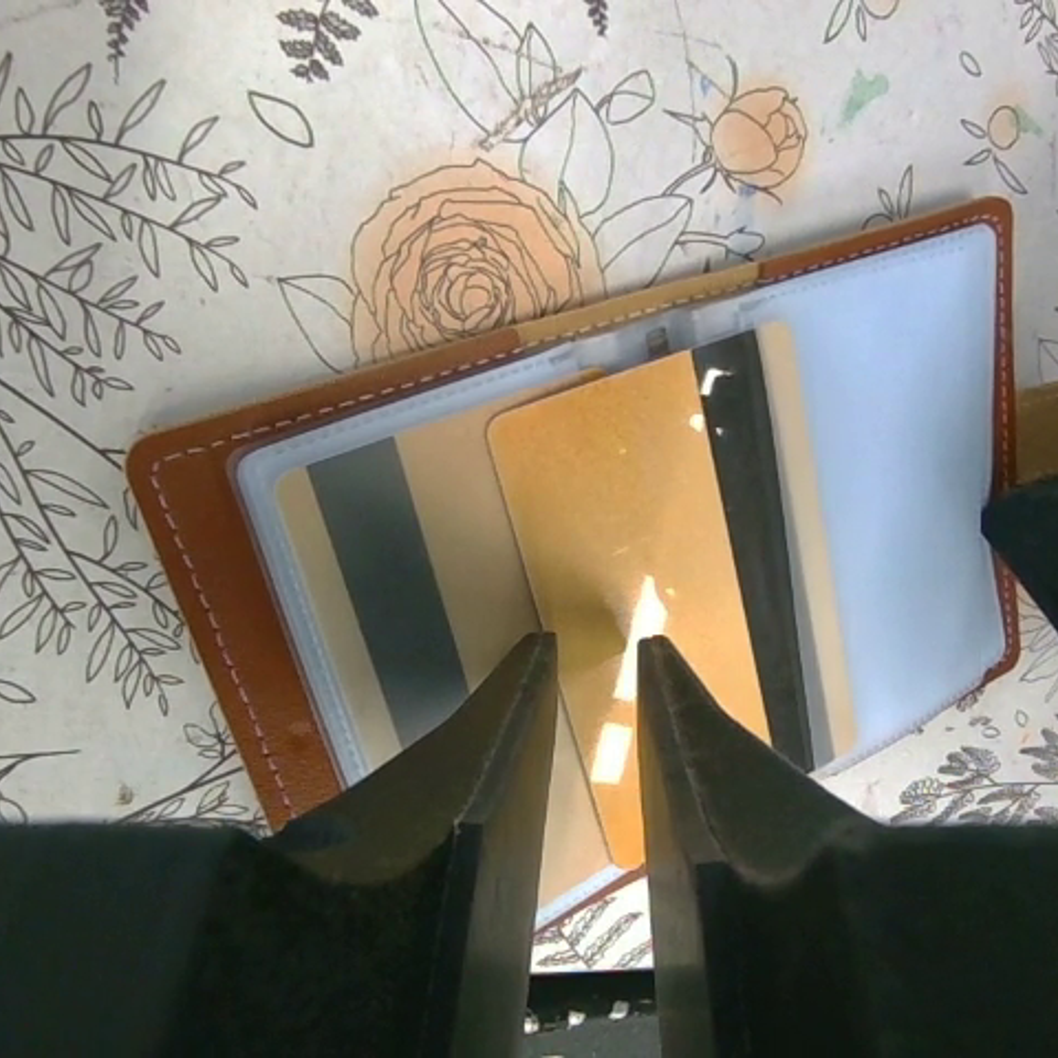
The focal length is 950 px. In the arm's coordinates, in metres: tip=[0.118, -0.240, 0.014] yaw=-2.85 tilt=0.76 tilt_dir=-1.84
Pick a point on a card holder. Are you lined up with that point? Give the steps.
Card holder: at (212, 591)
Going straight down, the gripper lands at: (584, 648)
Gap right in the image ≈ -0.055 m
Gap up in the image ≈ 0.016 m
Image right, in the arm's axes = (cos(yaw), sin(yaw)) = (cos(-2.85), sin(-2.85)) = (-0.958, -0.287)
Image up, in the arm's axes = (-sin(yaw), cos(yaw)) = (0.287, -0.958)
Move = gap right * image right + gap up * image up = -0.055 * (-0.958, -0.287) + 0.016 * (0.287, -0.958) = (0.057, 0.000) m
Goal = tip + move = (0.118, -0.240) + (0.057, 0.000) = (0.175, -0.240) m
Length of the move = sqrt(0.057^2 + 0.000^2) = 0.057 m
Lined up (within 0.02 m)? 0.057 >= 0.02, so no
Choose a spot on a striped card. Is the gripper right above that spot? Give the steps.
Striped card: at (378, 585)
Going straight down, the gripper lands at: (584, 648)
Gap right in the image ≈ -0.032 m
Gap up in the image ≈ 0.015 m
Image right, in the arm's axes = (cos(yaw), sin(yaw)) = (cos(-2.85), sin(-2.85)) = (-0.958, -0.287)
Image up, in the arm's axes = (-sin(yaw), cos(yaw)) = (0.287, -0.958)
Move = gap right * image right + gap up * image up = -0.032 * (-0.958, -0.287) + 0.015 * (0.287, -0.958) = (0.035, -0.005) m
Goal = tip + move = (0.118, -0.240) + (0.035, -0.005) = (0.153, -0.245) m
Length of the move = sqrt(0.035^2 + (-0.005)^2) = 0.035 m
Lined up (within 0.02 m)? 0.035 >= 0.02, so no
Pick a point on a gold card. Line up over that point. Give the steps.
Gold card: at (620, 497)
Going straight down, the gripper lands at: (584, 648)
Gap right in the image ≈ 0.006 m
Gap up in the image ≈ 0.024 m
Image right, in the arm's axes = (cos(yaw), sin(yaw)) = (cos(-2.85), sin(-2.85)) = (-0.958, -0.287)
Image up, in the arm's axes = (-sin(yaw), cos(yaw)) = (0.287, -0.958)
Move = gap right * image right + gap up * image up = 0.006 * (-0.958, -0.287) + 0.024 * (0.287, -0.958) = (0.001, -0.025) m
Goal = tip + move = (0.118, -0.240) + (0.001, -0.025) = (0.119, -0.265) m
Length of the move = sqrt(0.001^2 + (-0.025)^2) = 0.025 m
Already lined up (within 0.02 m)? 0.025 >= 0.02, so no
